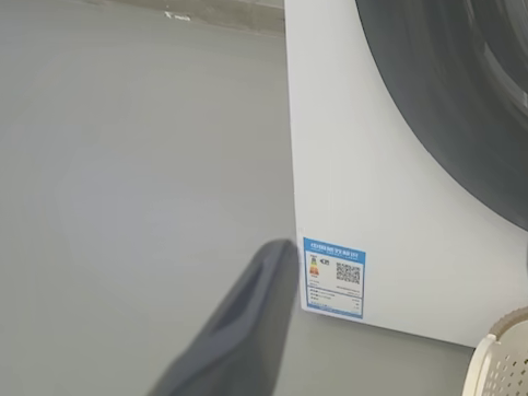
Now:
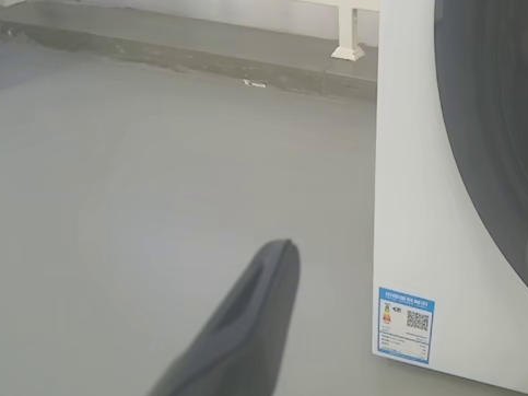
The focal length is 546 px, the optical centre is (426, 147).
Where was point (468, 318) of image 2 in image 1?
[402, 272]
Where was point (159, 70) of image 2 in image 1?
[70, 2]
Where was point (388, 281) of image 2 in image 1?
[314, 232]
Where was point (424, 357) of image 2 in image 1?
[358, 311]
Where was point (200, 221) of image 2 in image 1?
[114, 169]
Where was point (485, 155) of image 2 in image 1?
[415, 94]
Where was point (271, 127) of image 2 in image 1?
[196, 65]
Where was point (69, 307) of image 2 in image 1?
out of view
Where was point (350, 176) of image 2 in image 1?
[283, 119]
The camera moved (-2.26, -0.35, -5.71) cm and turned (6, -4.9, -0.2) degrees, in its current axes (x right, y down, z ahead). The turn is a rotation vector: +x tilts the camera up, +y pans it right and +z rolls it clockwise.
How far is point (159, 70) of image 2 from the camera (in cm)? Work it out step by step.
Match in image 1: (70, 2)
Lens distortion: too large to triangulate
Depth by eye ~ 136.6 cm
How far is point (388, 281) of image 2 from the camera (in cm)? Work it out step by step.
Match in image 1: (314, 232)
Lens distortion: small
With the camera's turn undone = (314, 232) rotated by (-6, 4.9, 0.2) degrees = (360, 290)
Parallax in x = 360 - 388 = -28 px
Pixels from centre = 360 - 426 = -66 px
Depth = (focal length * move right - pixels from centre * move ahead) / parallax = (546 * (-2.26) - (-66) * (-5.71)) / (-28) = (-1233.96 - 376.86) / (-28) = -1610.82 / (-28) = 57.5 cm
